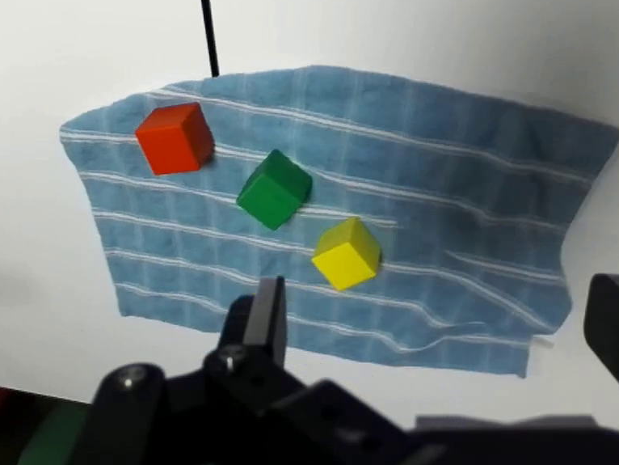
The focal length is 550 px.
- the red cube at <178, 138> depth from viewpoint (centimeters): 51.8
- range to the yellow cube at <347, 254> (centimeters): 55.9
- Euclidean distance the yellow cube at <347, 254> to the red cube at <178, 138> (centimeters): 19.8
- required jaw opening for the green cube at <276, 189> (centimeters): 5.6
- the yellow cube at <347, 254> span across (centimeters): 6.6
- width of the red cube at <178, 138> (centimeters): 6.5
